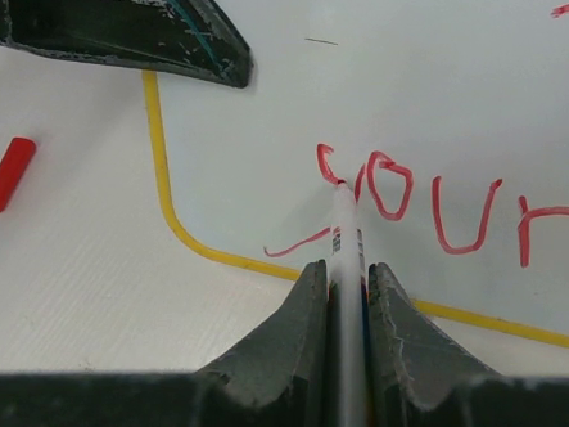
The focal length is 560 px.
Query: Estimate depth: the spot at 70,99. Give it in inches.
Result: 13.8 in
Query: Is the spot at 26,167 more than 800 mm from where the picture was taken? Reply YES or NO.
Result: NO
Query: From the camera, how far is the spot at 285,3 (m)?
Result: 0.191 m
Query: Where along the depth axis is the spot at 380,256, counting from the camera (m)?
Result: 0.232 m
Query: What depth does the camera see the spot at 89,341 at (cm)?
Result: 28.5 cm
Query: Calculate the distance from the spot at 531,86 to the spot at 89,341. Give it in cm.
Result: 23.2 cm
